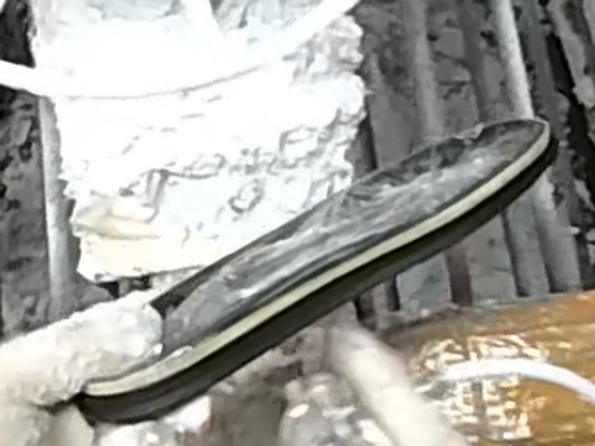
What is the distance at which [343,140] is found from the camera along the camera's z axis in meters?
0.64

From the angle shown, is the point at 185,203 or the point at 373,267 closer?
the point at 373,267

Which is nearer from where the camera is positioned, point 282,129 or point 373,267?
point 373,267

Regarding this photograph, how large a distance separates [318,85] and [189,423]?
27.7 centimetres

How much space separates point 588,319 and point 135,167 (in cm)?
28.9

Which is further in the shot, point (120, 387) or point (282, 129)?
point (282, 129)

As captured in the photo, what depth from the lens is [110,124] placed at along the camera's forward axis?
2.095 ft

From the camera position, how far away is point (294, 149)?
2.038ft

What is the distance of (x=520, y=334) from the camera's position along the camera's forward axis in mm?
648

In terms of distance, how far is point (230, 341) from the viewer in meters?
0.42

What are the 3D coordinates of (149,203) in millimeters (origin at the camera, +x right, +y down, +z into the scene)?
(-88, -12, 647)

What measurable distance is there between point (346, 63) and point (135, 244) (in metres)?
0.17

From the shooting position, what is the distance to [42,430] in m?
0.41

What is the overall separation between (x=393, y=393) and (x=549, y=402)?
0.29 meters

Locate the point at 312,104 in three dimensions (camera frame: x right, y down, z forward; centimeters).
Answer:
(0.9, -6.9, 62.2)

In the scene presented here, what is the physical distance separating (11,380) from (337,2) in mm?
197

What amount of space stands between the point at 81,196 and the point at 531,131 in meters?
0.29

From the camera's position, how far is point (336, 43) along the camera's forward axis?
2.146ft

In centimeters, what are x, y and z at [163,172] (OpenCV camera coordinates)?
(-7.8, -3.0, 63.6)

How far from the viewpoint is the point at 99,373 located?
41.9 centimetres

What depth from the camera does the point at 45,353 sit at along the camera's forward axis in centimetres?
41.3
